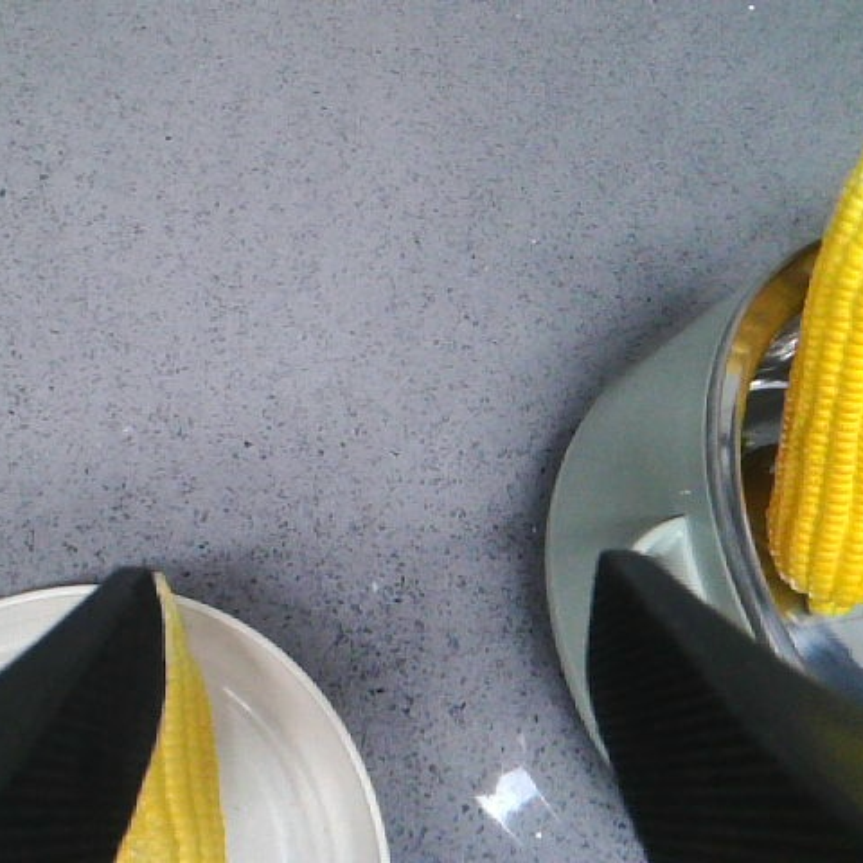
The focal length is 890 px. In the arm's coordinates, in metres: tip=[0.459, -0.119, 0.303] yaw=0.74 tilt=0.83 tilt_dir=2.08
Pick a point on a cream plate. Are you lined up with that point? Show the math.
Cream plate: pixel (297, 790)
Where the gripper would land if lowered straight down: (219, 726)
Offset right in the image ≈ 0.032 m
Offset up in the image ≈ -0.017 m
Image right, in the arm's axes = (cos(yaw), sin(yaw)) = (cos(0.74), sin(0.74)) = (0.738, 0.674)
Image up, in the arm's axes = (-sin(yaw), cos(yaw)) = (-0.674, 0.738)
Move = offset right × image right + offset up × image up = 0.032 × (0.738, 0.674) + (-0.017) × (-0.674, 0.738) = (0.035, 0.009) m
New position = tip + move = (0.459, -0.119) + (0.035, 0.009) = (0.494, -0.110) m
Length of the move = √(0.035² + 0.009²) = 0.036 m
Lined up (within 0.02 m)? 0.036 ≥ 0.02, so no
